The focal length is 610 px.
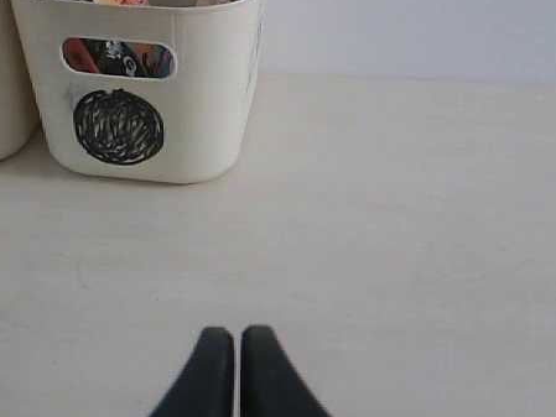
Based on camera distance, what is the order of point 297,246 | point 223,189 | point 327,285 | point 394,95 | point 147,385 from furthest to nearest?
point 394,95 → point 223,189 → point 297,246 → point 327,285 → point 147,385

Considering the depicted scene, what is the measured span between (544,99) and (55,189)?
0.490m

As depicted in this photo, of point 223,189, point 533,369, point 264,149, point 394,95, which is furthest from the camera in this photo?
point 394,95

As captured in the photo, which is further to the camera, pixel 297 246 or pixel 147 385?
pixel 297 246

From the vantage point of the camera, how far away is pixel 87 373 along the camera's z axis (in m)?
0.328

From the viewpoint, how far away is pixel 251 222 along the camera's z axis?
1.468 ft

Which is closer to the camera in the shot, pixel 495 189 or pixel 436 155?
pixel 495 189

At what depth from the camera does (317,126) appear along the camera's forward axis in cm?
57.3

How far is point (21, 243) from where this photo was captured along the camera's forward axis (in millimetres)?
413

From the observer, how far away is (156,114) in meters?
0.434

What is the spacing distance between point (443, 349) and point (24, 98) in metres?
0.367

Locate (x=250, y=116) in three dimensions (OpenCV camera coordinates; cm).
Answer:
(-2.6, -8.8, 58.4)

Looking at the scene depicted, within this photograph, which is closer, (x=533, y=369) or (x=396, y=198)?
(x=533, y=369)

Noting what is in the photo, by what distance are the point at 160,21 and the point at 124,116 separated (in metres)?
0.083

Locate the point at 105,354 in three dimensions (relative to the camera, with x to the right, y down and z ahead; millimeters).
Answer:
(-97, 82, 339)

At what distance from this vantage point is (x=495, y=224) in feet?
1.522

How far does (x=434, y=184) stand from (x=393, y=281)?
0.130m

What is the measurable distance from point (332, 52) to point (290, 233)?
0.942ft

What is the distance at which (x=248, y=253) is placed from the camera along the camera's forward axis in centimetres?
41.9

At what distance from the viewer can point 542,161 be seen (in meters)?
0.543

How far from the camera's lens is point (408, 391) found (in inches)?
13.14

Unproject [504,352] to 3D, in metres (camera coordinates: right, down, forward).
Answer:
(0.130, 0.083, 0.362)

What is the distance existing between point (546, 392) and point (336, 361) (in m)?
0.113
